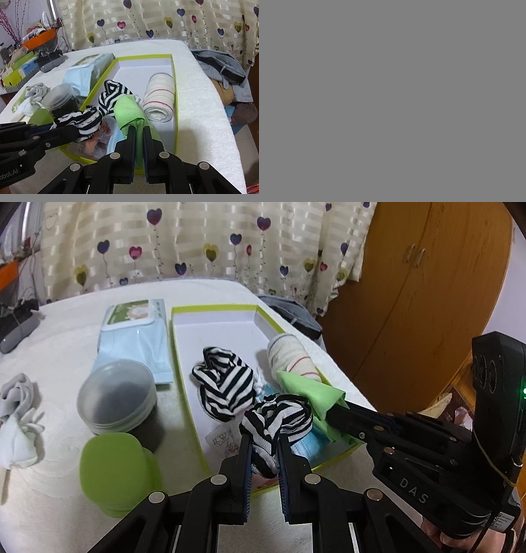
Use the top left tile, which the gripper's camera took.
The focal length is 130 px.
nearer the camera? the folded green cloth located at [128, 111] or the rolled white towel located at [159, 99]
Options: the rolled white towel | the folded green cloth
the folded green cloth
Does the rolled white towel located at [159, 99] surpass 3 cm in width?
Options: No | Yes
Yes
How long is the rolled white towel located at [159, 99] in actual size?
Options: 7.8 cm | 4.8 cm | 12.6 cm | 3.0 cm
7.8 cm
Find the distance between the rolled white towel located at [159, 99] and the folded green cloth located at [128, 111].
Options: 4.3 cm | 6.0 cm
6.0 cm
